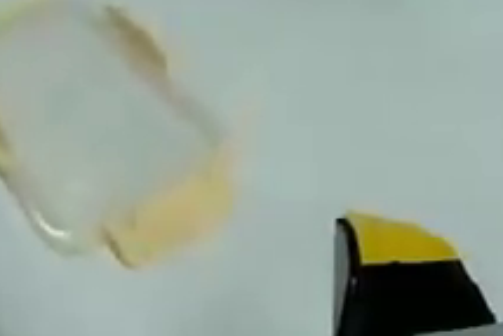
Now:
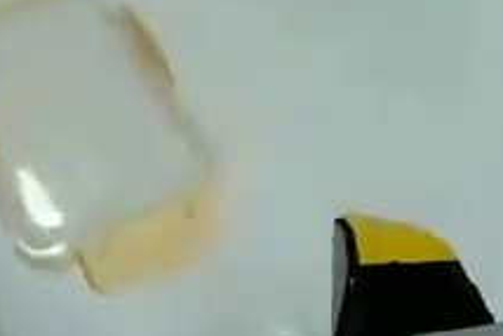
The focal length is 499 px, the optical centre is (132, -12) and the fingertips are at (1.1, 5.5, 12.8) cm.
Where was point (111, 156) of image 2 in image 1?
[121, 142]
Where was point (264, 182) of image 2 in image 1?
[271, 152]
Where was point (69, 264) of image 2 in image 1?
[96, 244]
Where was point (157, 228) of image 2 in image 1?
[180, 201]
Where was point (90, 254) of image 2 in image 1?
[117, 232]
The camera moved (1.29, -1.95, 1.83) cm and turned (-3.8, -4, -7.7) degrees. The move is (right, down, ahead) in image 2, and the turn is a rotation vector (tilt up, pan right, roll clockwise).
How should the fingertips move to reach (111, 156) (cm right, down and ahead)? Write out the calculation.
In image 1: (121, 142)
Lens distortion: small
Without the rotation = (121, 142) rotated by (3.8, 4, 7.7) degrees = (138, 106)
Shift in y = 106 - 156 = -50 px
Pixels from centre = 106 - (-12) = 118 px
Depth = (focal length * move down - pixels from centre * move ahead) / shift = (499 * (-1.95) - 118 * 1.83) / (-50) = (-973.05 - 215.94) / (-50) = -1188.99 / (-50) = 23.8 cm
Right of the camera: about -1.0 cm
Down from the camera: about 8.4 cm
Offset = (right, down, depth) - fingertips = (-1.0, 8.4, 23.8) - (1.1, 5.5, 12.8) = (-2.1, 2.9, 11.0) cm
Between the fingers? no
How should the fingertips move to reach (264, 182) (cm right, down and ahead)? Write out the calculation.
In image 1: (271, 152)
Lens distortion: too large to triangulate
Depth by eye: about 22.3 cm
Right of the camera: about 6.4 cm
Down from the camera: about 9.4 cm
Offset = (right, down, depth) - fingertips = (6.4, 9.4, 22.3) - (1.1, 5.5, 12.8) = (5.3, 3.9, 9.5) cm
Between the fingers? no
